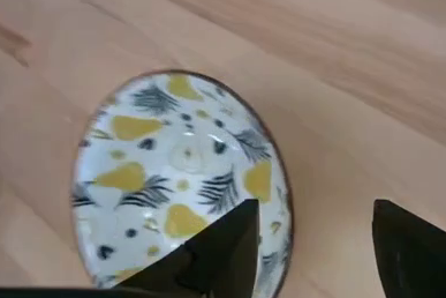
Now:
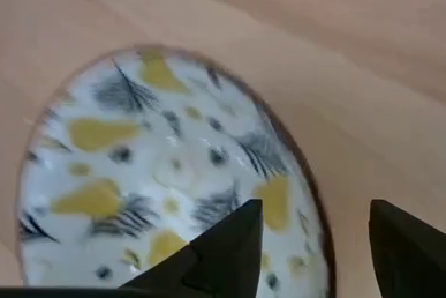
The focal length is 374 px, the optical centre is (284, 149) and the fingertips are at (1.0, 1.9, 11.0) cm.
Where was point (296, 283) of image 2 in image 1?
[273, 239]
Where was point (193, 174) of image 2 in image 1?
[200, 161]
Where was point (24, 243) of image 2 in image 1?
[75, 208]
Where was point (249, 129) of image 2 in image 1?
[243, 128]
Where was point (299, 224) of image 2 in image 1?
[277, 196]
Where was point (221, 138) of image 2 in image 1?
[222, 133]
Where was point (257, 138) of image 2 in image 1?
[249, 134]
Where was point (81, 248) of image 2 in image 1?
[115, 214]
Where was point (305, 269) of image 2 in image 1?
[280, 229]
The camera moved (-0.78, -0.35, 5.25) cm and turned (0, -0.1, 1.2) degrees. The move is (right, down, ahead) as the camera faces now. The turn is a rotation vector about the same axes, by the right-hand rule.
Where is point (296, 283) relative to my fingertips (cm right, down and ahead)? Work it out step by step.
Match in image 1: (273, 239)
Lens distortion: small
Without the rotation = (273, 239) rotated by (0, 0.1, -1.2) degrees = (276, 239)
Shift in y = 239 − 283 = -44 px
Pixels from centre = 239 − 149 = 90 px
Depth = (focal length × move down − pixels from centre × move ahead) ÷ shift = (374 × (-0.35) − 90 × 5.25) ÷ (-44) = (-130.9 − 472.5) ÷ (-44) = -603.4 ÷ (-44) = 13.7 cm
Right of the camera = (x − centre x) × depth ÷ focal length = (296 − 284) × 13.7 ÷ 374 = 0.4 cm
Down from the camera = (y − centre y) × depth ÷ focal length = (283 − 149) × 13.7 ÷ 374 = 4.9 cm
Offset = (right, down, depth) − fingertips = (0.4, 4.9, 13.7) − (1.0, 1.9, 11.0) = (-0.6, 3.0, 2.7) cm
If I closed now, would that point be between the fingertips? no
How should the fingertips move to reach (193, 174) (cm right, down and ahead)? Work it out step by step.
Match in image 1: (200, 161)
Lens distortion: small, but the point shifts too little to triangulate reliably
Depth ≈ 16.1 cm
Right of the camera = (x − centre x) × depth ÷ focal length = (193 − 284) × 16.1 ÷ 374 = -3.9 cm
Down from the camera = (y − centre y) × depth ÷ focal length = (174 − 149) × 16.1 ÷ 374 = 1.1 cm
Offset = (right, down, depth) − fingertips = (-3.9, 1.1, 16.1) − (1.0, 1.9, 11.0) = (-4.9, -0.8, 5.1) cm
If I closed now, would that point be between the fingertips? no
